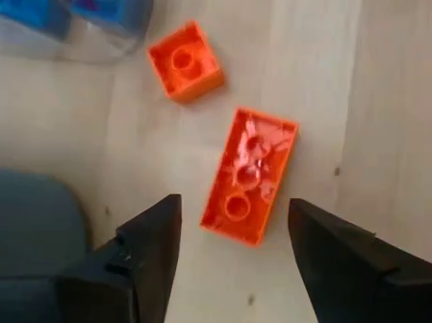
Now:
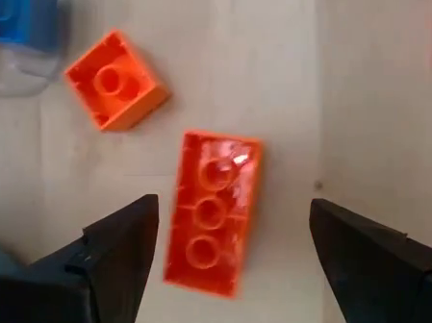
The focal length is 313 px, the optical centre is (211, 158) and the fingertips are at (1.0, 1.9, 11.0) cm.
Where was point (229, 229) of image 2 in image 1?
[261, 192]
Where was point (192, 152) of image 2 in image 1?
[241, 125]
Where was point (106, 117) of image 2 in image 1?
[173, 89]
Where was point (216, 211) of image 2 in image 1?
[253, 176]
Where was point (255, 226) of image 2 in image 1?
[281, 194]
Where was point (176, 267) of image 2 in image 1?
[213, 215]
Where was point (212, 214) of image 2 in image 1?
[248, 178]
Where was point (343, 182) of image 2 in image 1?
[356, 172]
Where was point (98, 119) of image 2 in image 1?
[166, 89]
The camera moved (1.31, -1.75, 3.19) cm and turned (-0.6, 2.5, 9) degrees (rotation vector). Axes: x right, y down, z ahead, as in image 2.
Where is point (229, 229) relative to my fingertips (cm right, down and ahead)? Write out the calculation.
Match in image 1: (261, 192)
Lens distortion: small
Without the rotation = (261, 192) rotated by (0.6, -2.5, -9) degrees = (251, 181)
Disparity in y = 181 - 229 = -48 px
Pixels from centre = 181 - 158 = 23 px
Depth = (focal length * move down - pixels from centre * move ahead) / disparity = (313 * (-1.75) - 23 * 3.19) / (-48) = (-547.75 - 73.37) / (-48) = -621.12 / (-48) = 12.9 cm
Right of the camera = (x - centre x) * depth / focal length = (229 - 211) * 12.9 / 313 = 0.7 cm
Down from the camera = (y - centre y) * depth / focal length = (229 - 158) * 12.9 / 313 = 2.9 cm
From the fingertips = (right, down, depth) - fingertips = (0.7, 2.9, 12.9) - (1.0, 1.9, 11.0) = (-0.3, 1.0, 1.9) cm
Would the fingertips close on that exact spot? maybe
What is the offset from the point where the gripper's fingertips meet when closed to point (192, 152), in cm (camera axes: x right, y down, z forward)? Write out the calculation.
Match in image 1: (241, 125)
Lens distortion: small
Without the rotation = (241, 125) rotated by (0.6, -2.5, -9) degrees = (222, 119)
Disparity in y = 119 - 152 = -33 px
Pixels from centre = 119 - 158 = -39 px
Depth = (focal length * move down - pixels from centre * move ahead) / disparity = (313 * (-1.75) - (-39) * 3.19) / (-33) = (-547.75 - (-124.41)) / (-33) = -423.34 / (-33) = 12.8 cm
Right of the camera = (x - centre x) * depth / focal length = (192 - 211) * 12.8 / 313 = -0.8 cm
Down from the camera = (y - centre y) * depth / focal length = (152 - 158) * 12.8 / 313 = -0.2 cm
From the fingertips = (right, down, depth) - fingertips = (-0.8, -0.2, 12.8) - (1.0, 1.9, 11.0) = (-1.8, -2.1, 1.8) cm
Would the fingertips close on that exact spot? no
